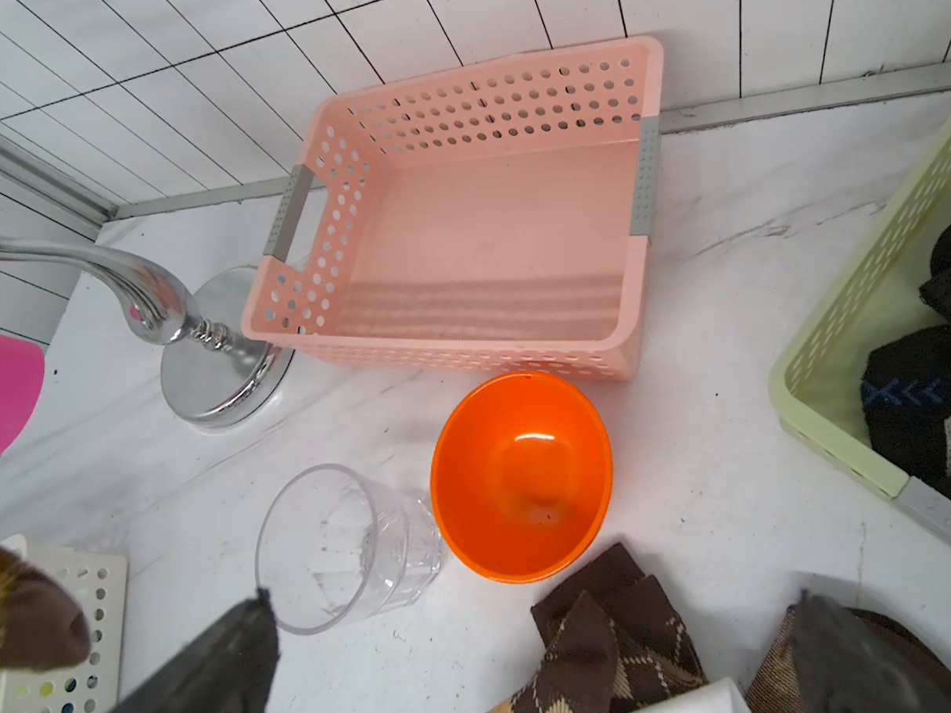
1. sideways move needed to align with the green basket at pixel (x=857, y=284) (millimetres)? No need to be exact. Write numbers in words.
One hundred sixty-six millimetres to the right
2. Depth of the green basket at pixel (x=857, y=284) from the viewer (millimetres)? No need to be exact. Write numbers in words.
Two hundred sixty-nine millimetres
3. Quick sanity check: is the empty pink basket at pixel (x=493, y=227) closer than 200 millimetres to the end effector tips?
Nope
